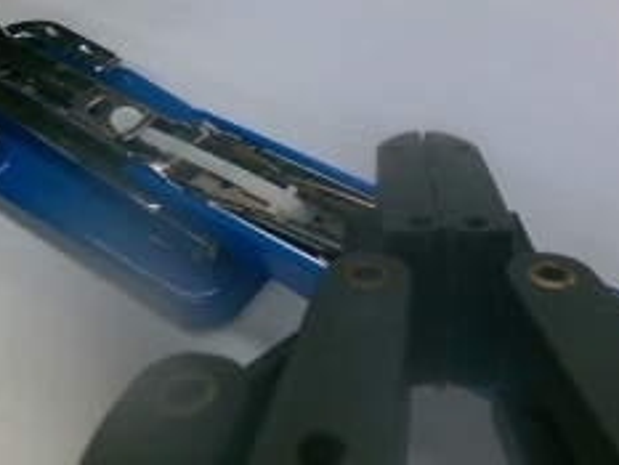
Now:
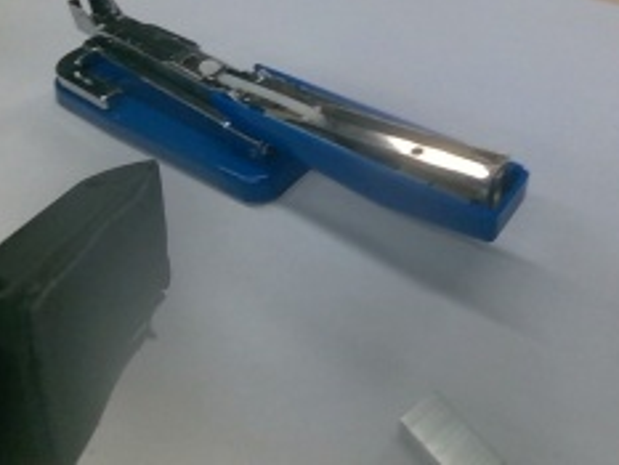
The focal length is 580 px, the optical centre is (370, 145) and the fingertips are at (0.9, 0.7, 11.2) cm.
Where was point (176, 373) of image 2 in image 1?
out of view
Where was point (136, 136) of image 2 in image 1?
[20, 211]
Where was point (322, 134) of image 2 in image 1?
[301, 239]
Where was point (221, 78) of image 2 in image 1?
[145, 136]
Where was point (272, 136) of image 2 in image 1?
[221, 234]
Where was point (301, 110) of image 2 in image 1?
[266, 193]
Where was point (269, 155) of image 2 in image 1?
[218, 258]
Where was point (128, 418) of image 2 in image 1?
out of view
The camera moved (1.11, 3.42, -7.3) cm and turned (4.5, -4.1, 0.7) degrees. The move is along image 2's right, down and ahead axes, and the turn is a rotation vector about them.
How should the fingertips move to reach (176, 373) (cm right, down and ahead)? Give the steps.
Match in image 1: out of view, so can't triangulate
Estimated depth ≈ 16.2 cm
Right of the camera = (x − centre x) × depth / focal length = (176 − 370) × 16.2 / 580 = -5.4 cm
Down from the camera = (y − centre y) × depth / focal length = (373 − 145) × 16.2 / 580 = 6.4 cm
Offset = (right, down, depth) − fingertips = (-5.4, 6.4, 16.2) − (0.9, 0.7, 11.2) = (-6.3, 5.7, 5.0) cm
Between the fingers? no
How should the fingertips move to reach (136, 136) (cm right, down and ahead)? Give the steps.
Match in image 1: (20, 211)
Lens distortion: small
Without the rotation = (20, 211) rotated by (-4.5, 4.1, -0.7) degrees = (72, 258)
Shift in y = 258 − 136 = 122 px
Pixels from centre = 258 − 145 = 113 px
Depth = (focal length × move down − pixels from centre × move ahead) / shift = (580 × 3.42 − 113 × (-7.3)) / 122 = (1983.6 − (-824.9)) / 122 = 2808.5 / 122 = 23.0 cm
Right of the camera = (x − centre x) × depth / focal length = (136 − 370) × 23.0 / 580 = -9.3 cm
Down from the camera = (y − centre y) × depth / focal length = (136 − 145) × 23.0 / 580 = -0.4 cm
Offset = (right, down, depth) − fingertips = (-9.3, -0.4, 23.0) − (0.9, 0.7, 11.2) = (-10.2, -1.1, 11.8) cm
Between the fingers? no
